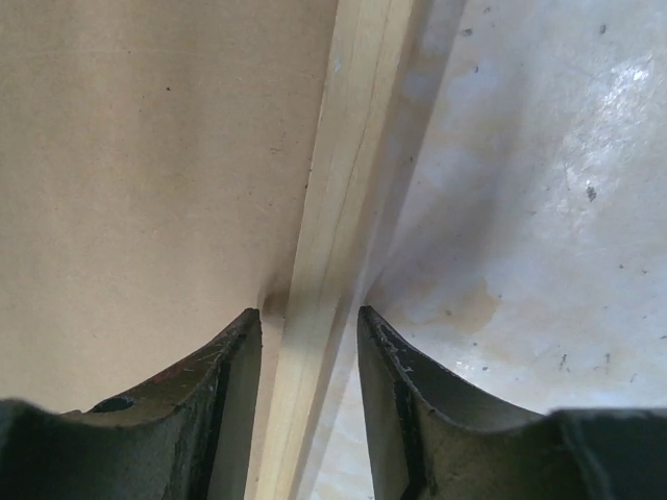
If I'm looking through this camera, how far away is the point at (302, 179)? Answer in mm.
129 mm.
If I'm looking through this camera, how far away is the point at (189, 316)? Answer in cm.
17 cm.
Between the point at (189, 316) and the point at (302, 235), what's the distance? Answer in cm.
6 cm.
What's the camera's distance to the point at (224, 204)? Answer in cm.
14 cm.
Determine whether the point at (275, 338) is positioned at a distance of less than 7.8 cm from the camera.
No.
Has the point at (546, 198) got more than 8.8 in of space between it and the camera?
No.
